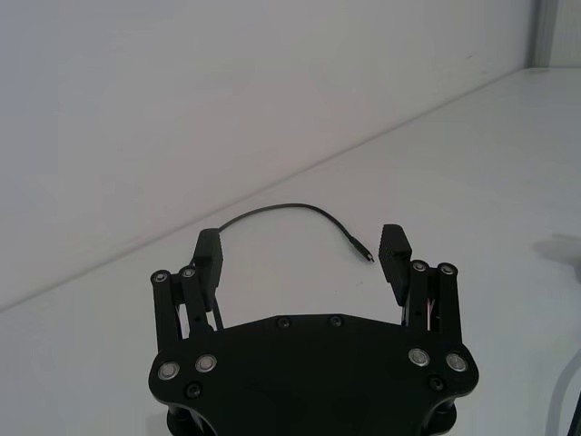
The camera is separated from pixel [82, 378] by 36.2 centimeters.
The distance from the camera to pixel [83, 350] comes out to 39.9 centimeters.
The camera sees pixel [547, 183] at a depth of 51.4 centimeters.
Along the camera's viewing axis, pixel [177, 392] is 9.6 centimeters out.
